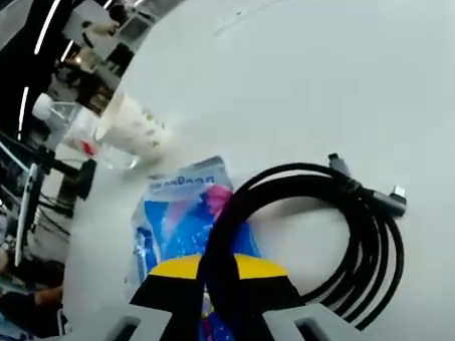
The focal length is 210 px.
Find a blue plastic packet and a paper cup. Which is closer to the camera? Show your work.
Blue plastic packet: pixel (182, 204), depth ~ 15.9 cm
Paper cup: pixel (128, 127), depth ~ 22.2 cm
Comparison: 15.9 < 22.2
Closer: blue plastic packet
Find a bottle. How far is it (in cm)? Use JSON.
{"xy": [72, 123], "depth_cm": 23.7}
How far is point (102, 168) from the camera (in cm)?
41.5
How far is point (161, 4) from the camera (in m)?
1.788
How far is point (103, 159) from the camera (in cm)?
28.3
